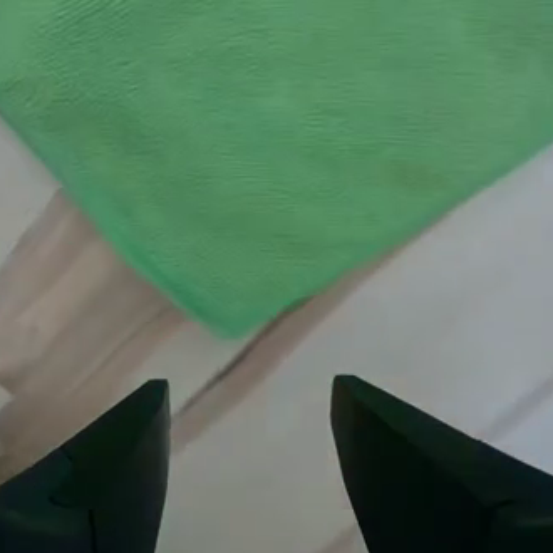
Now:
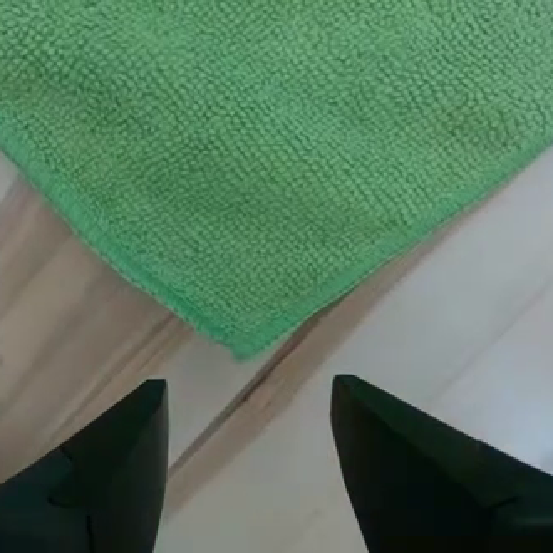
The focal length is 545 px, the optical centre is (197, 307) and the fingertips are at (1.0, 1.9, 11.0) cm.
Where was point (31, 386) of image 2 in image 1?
[58, 350]
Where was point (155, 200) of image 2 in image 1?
[164, 213]
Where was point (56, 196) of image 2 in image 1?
[88, 206]
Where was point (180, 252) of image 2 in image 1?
[181, 254]
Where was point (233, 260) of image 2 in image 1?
[223, 264]
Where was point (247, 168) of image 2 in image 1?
[237, 193]
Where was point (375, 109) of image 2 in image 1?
[338, 153]
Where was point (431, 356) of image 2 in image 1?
[386, 344]
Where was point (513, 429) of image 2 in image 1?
[458, 399]
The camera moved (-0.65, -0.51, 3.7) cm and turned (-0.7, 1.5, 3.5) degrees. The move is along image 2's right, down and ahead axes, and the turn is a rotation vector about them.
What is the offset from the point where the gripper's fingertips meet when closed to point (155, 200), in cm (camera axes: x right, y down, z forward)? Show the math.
Same point in image 1: (164, 213)
Lens distortion: small, but the shift is too small to rely on once the turn is undone
Depth by eye ≈ 13.1 cm
Right of the camera = (x − centre x) × depth / focal length = (155 − 197) × 13.1 / 545 = -1.0 cm
Down from the camera = (y − centre y) × depth / focal length = (200 − 307) × 13.1 / 545 = -2.6 cm
From the fingertips = (right, down, depth) − fingertips = (-1.0, -2.6, 13.1) − (1.0, 1.9, 11.0) = (-2.0, -4.5, 2.1) cm
If I closed now, would that point be between the fingertips? no
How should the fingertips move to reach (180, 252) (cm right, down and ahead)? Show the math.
Same point in image 1: (181, 254)
Lens distortion: small
Corrected for the turn = (181, 254) rotated by (0.7, -1.5, -3.5) degrees = (163, 249)
Disparity in x = 163 − 180 = -17 px
Pixels from centre = 163 − 197 = -34 px
Depth = (focal length × move right − pixels from centre × move ahead) / disparity = (545 × (-0.65) − (-34) × 3.7) / (-17) = (-354.25 − (-125.8)) / (-17) = -228.45 / (-17) = 13.4 cm
Right of the camera = (x − centre x) × depth / focal length = (180 − 197) × 13.4 / 545 = -0.4 cm
Down from the camera = (y − centre y) × depth / focal length = (252 − 307) × 13.4 / 545 = -1.4 cm
From the fingertips = (right, down, depth) − fingertips = (-0.4, -1.4, 13.4) − (1.0, 1.9, 11.0) = (-1.4, -3.3, 2.4) cm
If I closed now, would that point be between the fingertips? no
